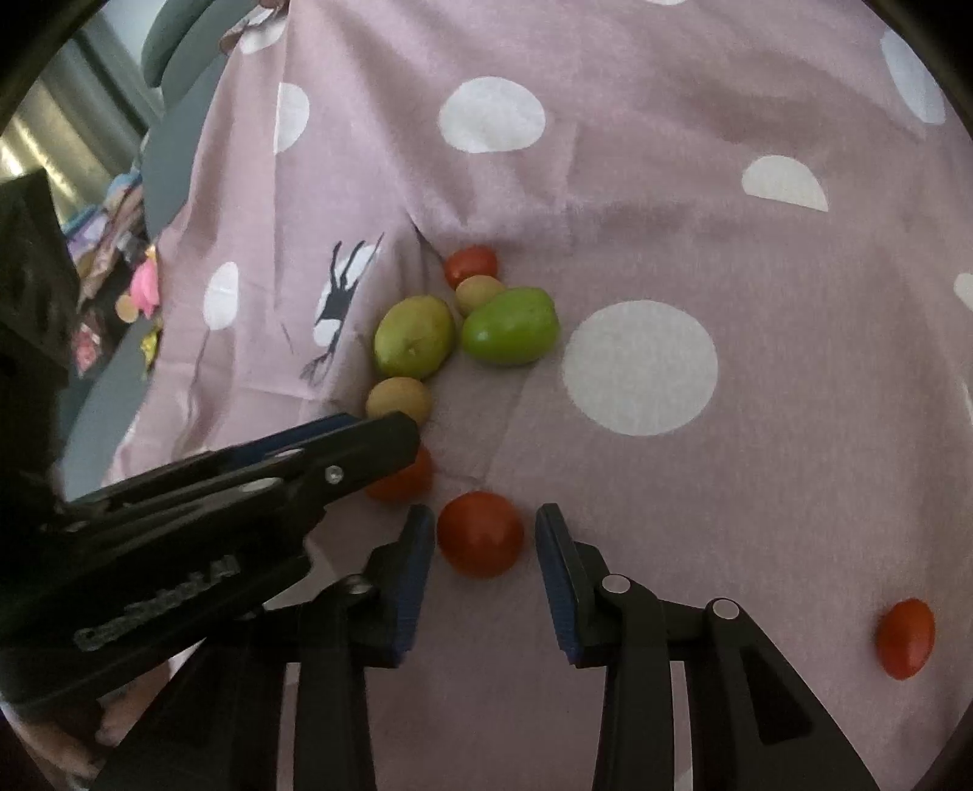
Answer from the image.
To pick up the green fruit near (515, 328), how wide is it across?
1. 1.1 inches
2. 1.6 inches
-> 2
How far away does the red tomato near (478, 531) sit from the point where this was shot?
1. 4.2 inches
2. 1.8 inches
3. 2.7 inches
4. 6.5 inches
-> 1
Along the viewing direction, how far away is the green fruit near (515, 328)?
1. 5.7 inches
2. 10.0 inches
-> 1
